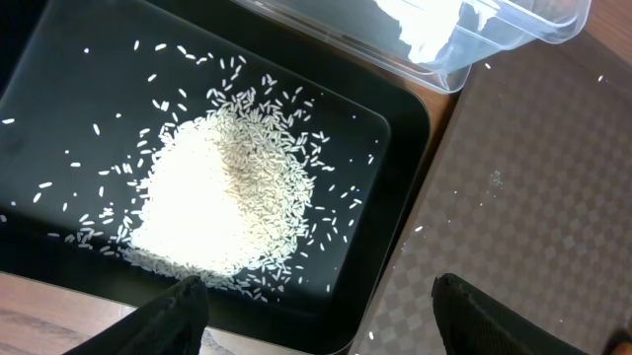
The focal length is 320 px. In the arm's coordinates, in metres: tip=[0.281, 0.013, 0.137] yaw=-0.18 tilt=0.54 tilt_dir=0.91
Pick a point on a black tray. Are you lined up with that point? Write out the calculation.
Black tray: at (66, 87)
Spot straight below the gripper: (264, 226)
Offset right in the image ≈ -0.126 m
Offset up in the image ≈ 0.092 m
Image right, in the arm's axes = (cos(yaw), sin(yaw)) = (cos(-0.18), sin(-0.18)) = (0.984, -0.179)
Image up, in the arm's axes = (-sin(yaw), cos(yaw)) = (0.179, 0.984)
Move = offset right · image right + offset up · image up = -0.126 · (0.984, -0.179) + 0.092 · (0.179, 0.984) = (-0.108, 0.113) m
Target = tip + move = (0.281, 0.013) + (-0.108, 0.113) = (0.173, 0.126) m
Length of the move = √((-0.108)² + 0.113²) = 0.156 m
Lined up (within 0.02 m)? 0.156 ≥ 0.02, so no
